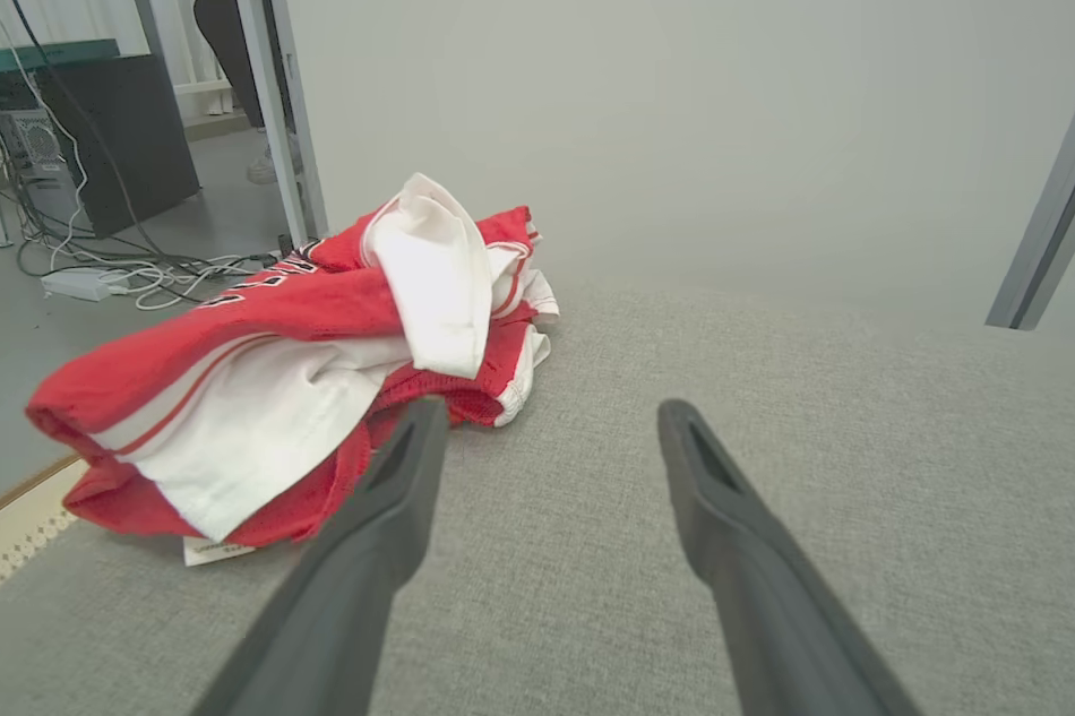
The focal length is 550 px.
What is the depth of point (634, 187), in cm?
74.4
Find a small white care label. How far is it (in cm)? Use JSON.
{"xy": [206, 550], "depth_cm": 22.2}
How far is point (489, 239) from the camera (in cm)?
33.2
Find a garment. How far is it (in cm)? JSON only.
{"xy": [226, 414], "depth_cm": 21.8}
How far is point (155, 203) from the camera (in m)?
1.77
